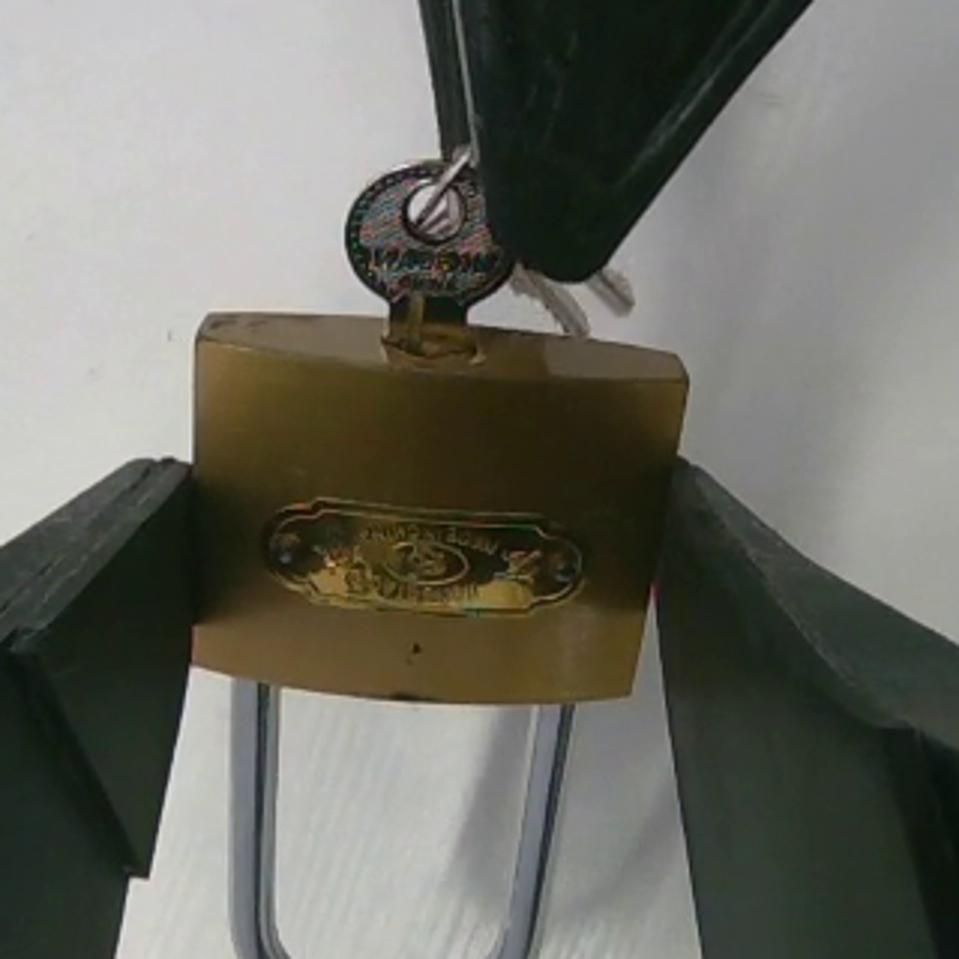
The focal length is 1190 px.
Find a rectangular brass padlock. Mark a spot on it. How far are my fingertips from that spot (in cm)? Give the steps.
Where the fingertips would meet: pixel (410, 480), depth ≈ 15.0 cm
Rectangular brass padlock: pixel (433, 528), depth ≈ 13.3 cm
Ahead = object depth − fingertip depth = 13.3 − 15.0 = -1.7 cm
Right of the fingertips ≈ 0.3 cm
Down from the fingertips ≈ 0.4 cm
Total distance = √(ahead² + right² + down²) = √((-1.7)² + 0.3² + 0.4²) = 1.8 cm
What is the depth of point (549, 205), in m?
0.117
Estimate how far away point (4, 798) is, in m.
0.084
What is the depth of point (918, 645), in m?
0.088
